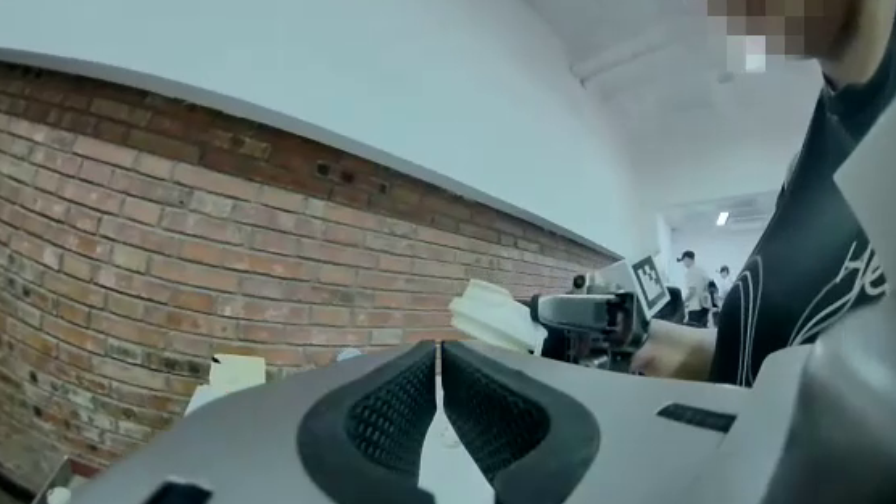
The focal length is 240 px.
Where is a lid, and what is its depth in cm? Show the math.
Location: (495, 316)
Edges: (452, 301), (546, 332)
Apparent span = sqrt((546 - 452)^2 + (332 - 301)^2) = 99 px
Real span ≈ 8.0 cm
Depth = focal length * real span / apparent span = 240 * 8.0 / 99 = 19.4 cm
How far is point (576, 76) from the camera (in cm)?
163.5
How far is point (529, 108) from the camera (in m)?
1.088
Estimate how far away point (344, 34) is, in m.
0.566
